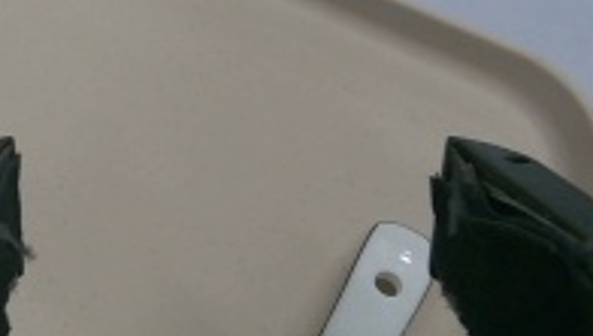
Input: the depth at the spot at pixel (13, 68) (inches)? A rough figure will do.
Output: The spot at pixel (13, 68) has a depth from the camera of 8in.
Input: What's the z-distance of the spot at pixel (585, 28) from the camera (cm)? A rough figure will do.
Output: Relative to the camera, the spot at pixel (585, 28) sits at a depth of 22cm.
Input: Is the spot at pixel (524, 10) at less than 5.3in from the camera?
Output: No.
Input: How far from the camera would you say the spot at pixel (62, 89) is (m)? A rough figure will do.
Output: The spot at pixel (62, 89) appears at a camera distance of 0.19m.
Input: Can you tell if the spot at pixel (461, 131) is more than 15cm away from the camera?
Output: Yes.
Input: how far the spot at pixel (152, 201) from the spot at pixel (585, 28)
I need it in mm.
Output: The vector from the spot at pixel (152, 201) to the spot at pixel (585, 28) has a length of 142mm.
